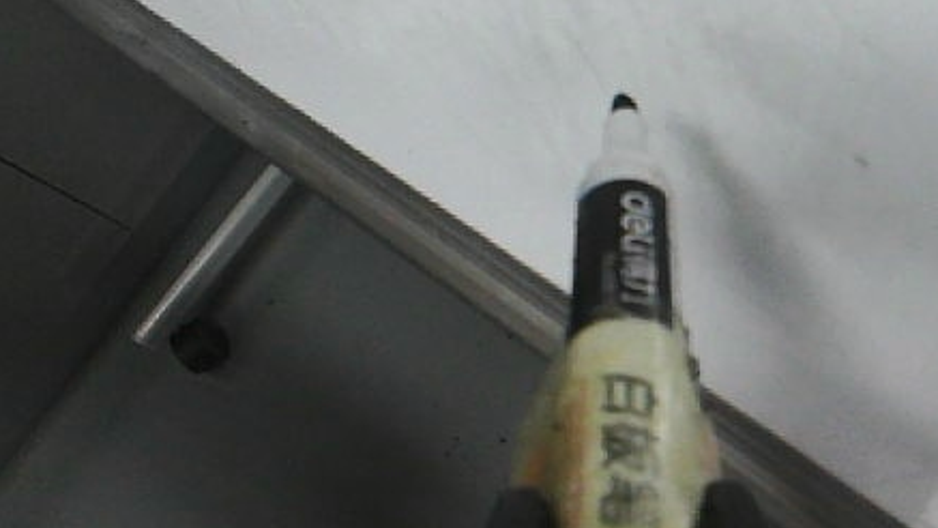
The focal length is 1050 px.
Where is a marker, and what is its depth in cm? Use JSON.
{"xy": [617, 445], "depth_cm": 11.4}
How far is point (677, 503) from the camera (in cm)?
11.0
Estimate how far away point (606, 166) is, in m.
0.153
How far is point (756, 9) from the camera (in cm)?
18.6
